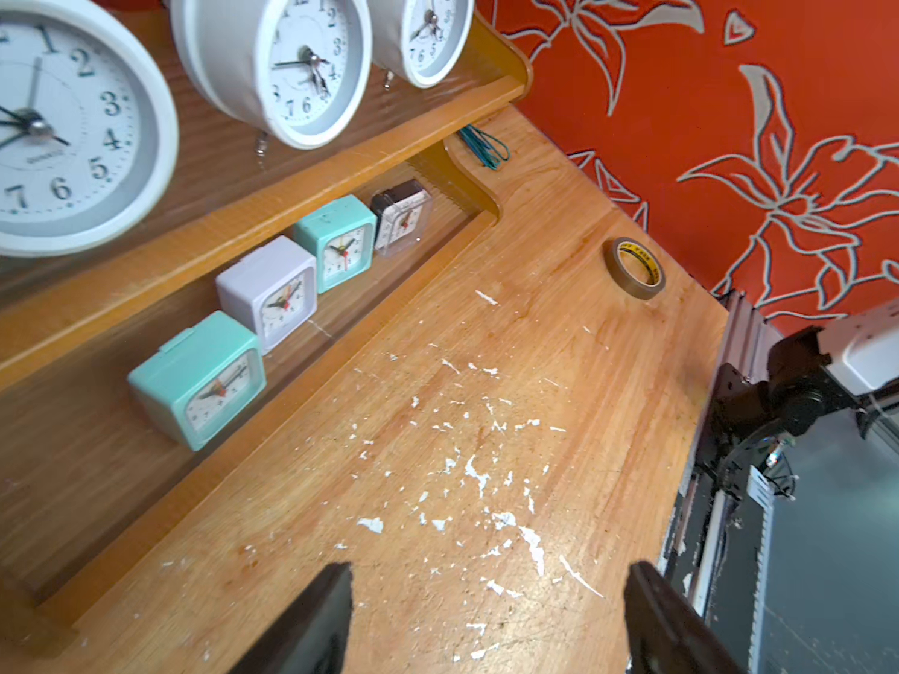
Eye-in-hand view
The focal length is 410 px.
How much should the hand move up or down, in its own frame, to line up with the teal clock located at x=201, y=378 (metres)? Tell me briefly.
Move 0.03 m down.

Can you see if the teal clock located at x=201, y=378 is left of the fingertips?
yes

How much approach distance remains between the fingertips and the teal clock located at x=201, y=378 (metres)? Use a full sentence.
For the fingertips to be even with the teal clock located at x=201, y=378, the arm must advance 0.13 m.

